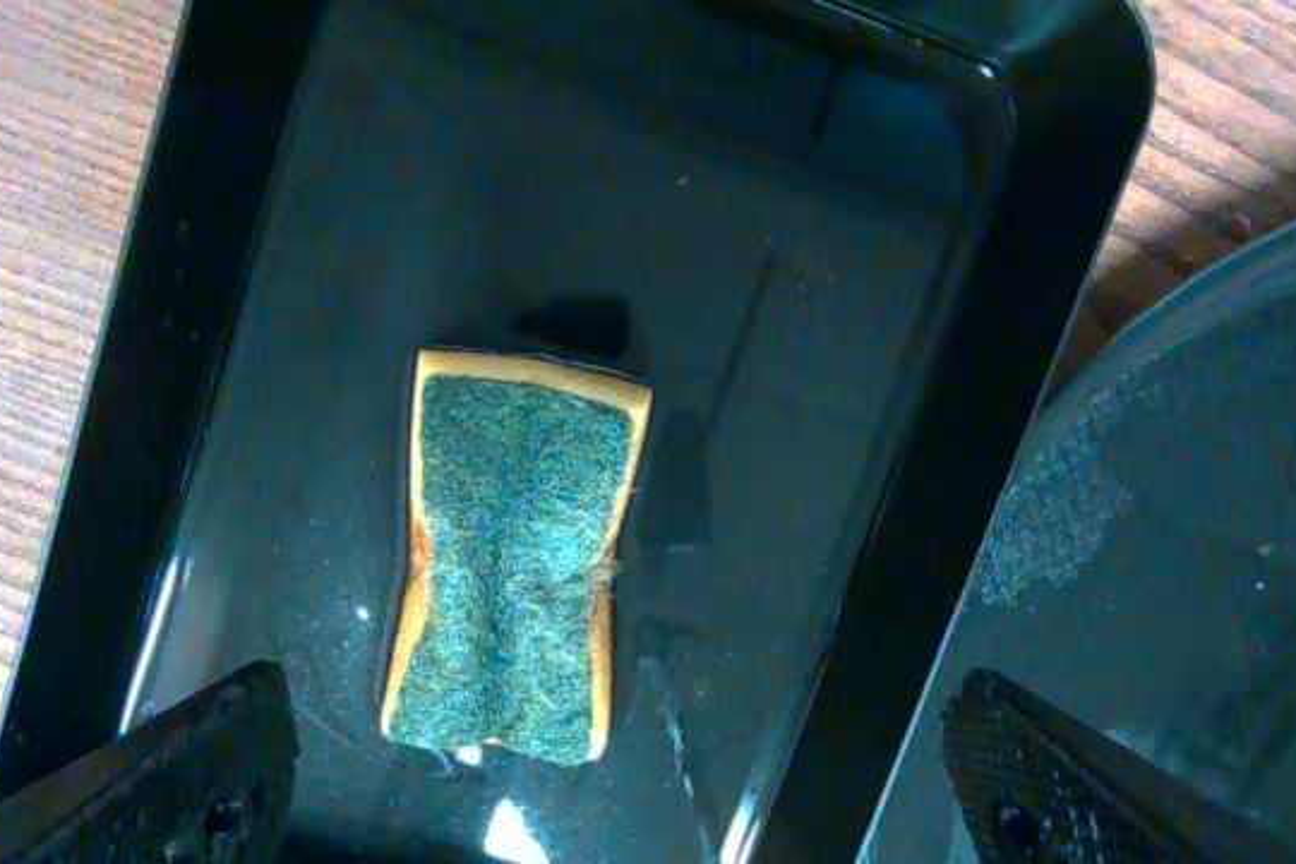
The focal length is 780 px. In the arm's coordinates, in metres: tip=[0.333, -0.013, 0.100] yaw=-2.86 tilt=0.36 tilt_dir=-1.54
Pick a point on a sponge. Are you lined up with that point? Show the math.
Sponge: at (514, 558)
Where the gripper would land: (586, 544)
Offset right in the picture ~ -0.015 m
Offset up in the picture ~ -0.003 m
Picture right, in the arm's axes = (cos(yaw), sin(yaw)) = (cos(-2.86), sin(-2.86)) = (-0.961, -0.278)
Picture up, in the arm's axes = (-sin(yaw), cos(yaw)) = (0.278, -0.961)
Move = offset right * picture right + offset up * picture up = -0.015 * (-0.961, -0.278) + (-0.003) * (0.278, -0.961) = (0.014, 0.007) m
Goal = tip + move = (0.333, -0.013) + (0.014, 0.007) = (0.347, -0.006) m
Distance to move = sqrt(0.014**2 + 0.007**2) = 0.016 m
Lined up (within 0.02 m)? 0.016 < 0.02, so yes
